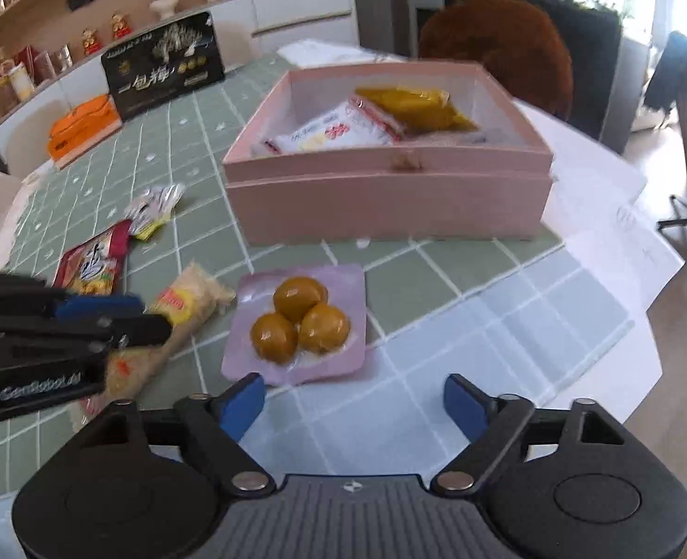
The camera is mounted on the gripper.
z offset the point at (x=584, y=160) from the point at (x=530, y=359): 10cm.
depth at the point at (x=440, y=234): 22cm.
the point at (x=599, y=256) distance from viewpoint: 20cm.
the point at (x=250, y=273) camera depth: 22cm.
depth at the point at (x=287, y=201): 21cm.
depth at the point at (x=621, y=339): 16cm.
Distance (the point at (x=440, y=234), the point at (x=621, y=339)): 13cm.
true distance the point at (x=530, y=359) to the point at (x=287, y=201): 17cm.
